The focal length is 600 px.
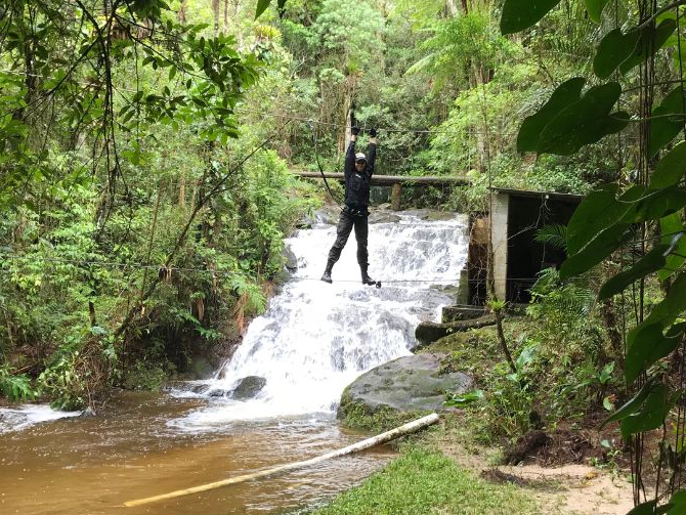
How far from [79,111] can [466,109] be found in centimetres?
824

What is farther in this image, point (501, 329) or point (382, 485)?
point (501, 329)

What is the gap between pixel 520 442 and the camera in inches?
228

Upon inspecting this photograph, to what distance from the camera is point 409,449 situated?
21.3 ft

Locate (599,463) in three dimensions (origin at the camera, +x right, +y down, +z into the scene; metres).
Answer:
(2.19, 1.76, 5.24)

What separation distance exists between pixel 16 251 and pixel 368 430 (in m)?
6.25

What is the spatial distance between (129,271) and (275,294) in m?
3.29

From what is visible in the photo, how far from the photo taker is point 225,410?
9.31 m

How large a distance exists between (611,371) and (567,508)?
1.15m

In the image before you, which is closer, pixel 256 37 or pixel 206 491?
pixel 206 491

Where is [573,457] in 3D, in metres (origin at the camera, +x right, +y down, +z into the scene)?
(2.06, 1.78, 5.47)

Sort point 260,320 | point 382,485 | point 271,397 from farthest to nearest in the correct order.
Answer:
point 260,320, point 271,397, point 382,485

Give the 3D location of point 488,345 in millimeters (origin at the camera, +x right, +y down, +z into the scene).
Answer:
(2018, 1218, 8430)

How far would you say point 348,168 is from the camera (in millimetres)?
6893

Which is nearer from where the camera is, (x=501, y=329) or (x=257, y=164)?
(x=501, y=329)

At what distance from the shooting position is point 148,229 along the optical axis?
35.0ft

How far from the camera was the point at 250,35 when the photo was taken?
51.4 ft

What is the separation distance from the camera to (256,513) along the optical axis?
5140 mm

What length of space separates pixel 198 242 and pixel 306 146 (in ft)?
34.1

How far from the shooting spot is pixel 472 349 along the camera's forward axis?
8480mm

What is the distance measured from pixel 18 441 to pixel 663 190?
27.4 ft

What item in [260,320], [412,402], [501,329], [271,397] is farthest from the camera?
[260,320]

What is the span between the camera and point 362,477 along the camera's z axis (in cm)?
596
